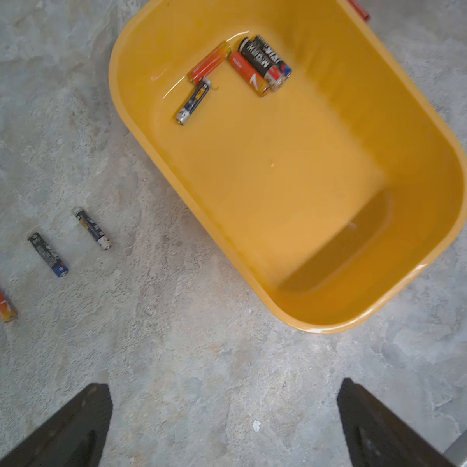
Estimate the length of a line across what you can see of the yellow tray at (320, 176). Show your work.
Physical span: about 16.9 cm
Opposite edges: (192, 211), (390, 55)
Apparent span = sqrt((390 - 192)^2 + (211 - 55)^2) = 252 px
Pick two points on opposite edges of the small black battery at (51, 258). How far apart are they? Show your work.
Physical span: about 4.4 cm
Opposite edges: (32, 234), (64, 274)
Apparent span = sqrt((64 - 32)^2 + (274 - 234)^2) = 51 px
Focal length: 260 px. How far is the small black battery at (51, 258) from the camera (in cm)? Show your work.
Depth = focal length * physical span / apparent span = 260 * 4.4 / 51 = 22.4 cm
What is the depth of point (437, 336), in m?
0.233
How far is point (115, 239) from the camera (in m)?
0.234
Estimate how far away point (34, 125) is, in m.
0.236
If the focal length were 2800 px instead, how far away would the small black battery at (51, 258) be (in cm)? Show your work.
Depth = focal length * physical span / apparent span = 2800 * 4.4 / 51 = 241.6 cm
